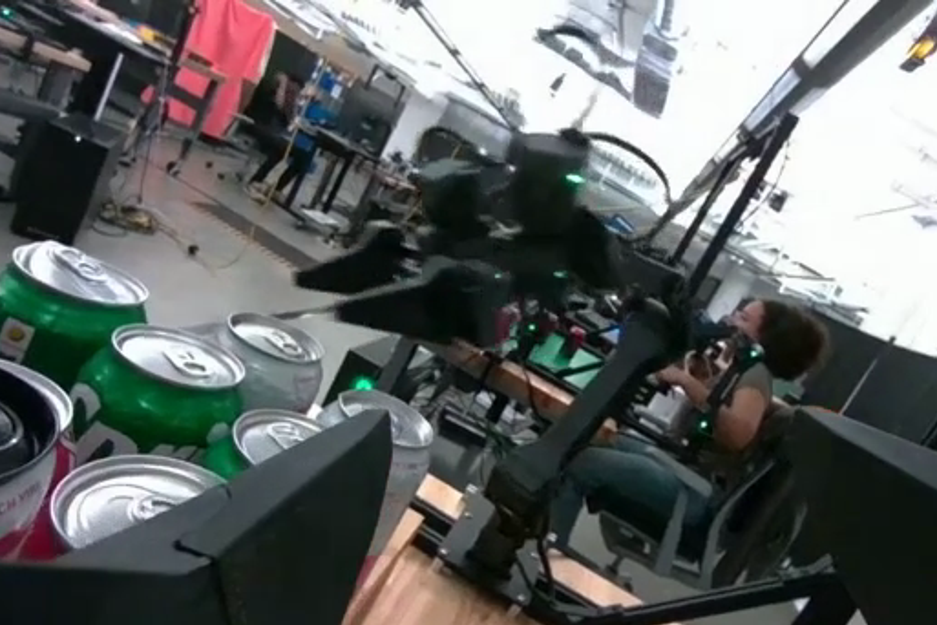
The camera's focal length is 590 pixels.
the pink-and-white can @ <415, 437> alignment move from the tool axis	left 7.8 cm / down 10.2 cm
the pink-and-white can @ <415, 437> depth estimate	31.1 cm
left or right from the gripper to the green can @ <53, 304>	left
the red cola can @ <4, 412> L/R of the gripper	left
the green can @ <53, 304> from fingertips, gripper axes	left 22.7 cm / down 2.1 cm / forward 15.0 cm
